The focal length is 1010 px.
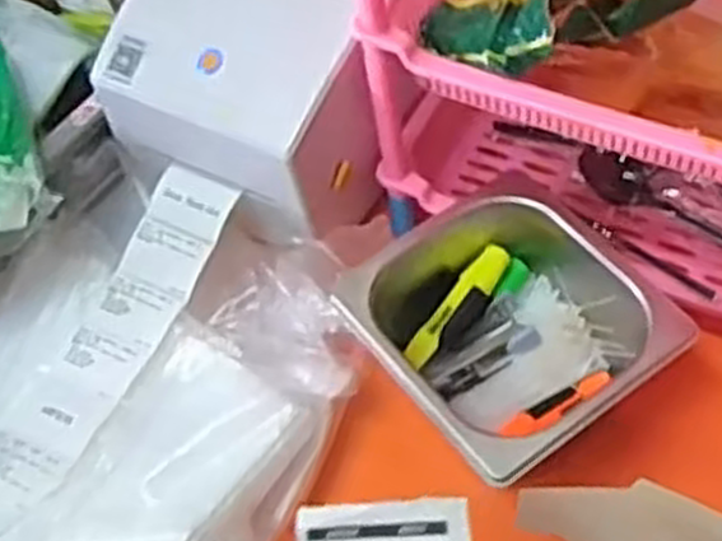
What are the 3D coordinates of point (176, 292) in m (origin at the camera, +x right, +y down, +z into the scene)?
(-0.124, 0.016, 0.705)

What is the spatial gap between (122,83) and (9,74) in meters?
0.126

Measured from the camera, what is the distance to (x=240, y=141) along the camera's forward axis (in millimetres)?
705

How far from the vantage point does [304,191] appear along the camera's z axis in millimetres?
678

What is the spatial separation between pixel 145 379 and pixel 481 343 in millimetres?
224

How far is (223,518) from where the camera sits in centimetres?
61.5

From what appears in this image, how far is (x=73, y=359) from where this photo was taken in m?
0.702

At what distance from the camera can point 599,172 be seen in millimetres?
744

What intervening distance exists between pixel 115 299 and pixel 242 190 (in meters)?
0.116

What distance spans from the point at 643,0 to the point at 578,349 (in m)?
0.226

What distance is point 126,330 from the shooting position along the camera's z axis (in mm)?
704

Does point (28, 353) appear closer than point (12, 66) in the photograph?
Yes

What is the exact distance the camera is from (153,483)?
628 mm

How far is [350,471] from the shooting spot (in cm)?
67.4

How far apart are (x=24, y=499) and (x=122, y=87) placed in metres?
0.274

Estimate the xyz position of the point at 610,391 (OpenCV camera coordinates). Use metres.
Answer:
(0.149, 0.072, 0.583)

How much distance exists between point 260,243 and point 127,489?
0.668ft

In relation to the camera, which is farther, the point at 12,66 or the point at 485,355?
the point at 12,66

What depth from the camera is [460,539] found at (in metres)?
0.450

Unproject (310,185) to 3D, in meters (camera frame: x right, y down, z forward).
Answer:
(-0.032, -0.056, 0.682)
